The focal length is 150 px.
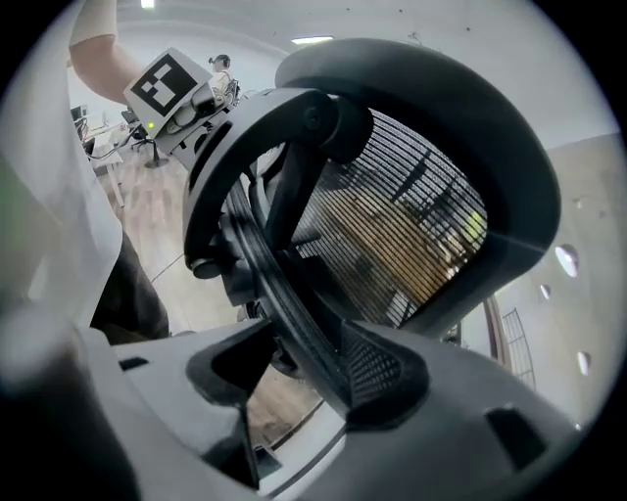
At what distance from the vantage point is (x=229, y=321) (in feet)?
2.893

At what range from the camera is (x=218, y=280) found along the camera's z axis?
1019 millimetres

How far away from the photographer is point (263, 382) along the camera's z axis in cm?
70.6
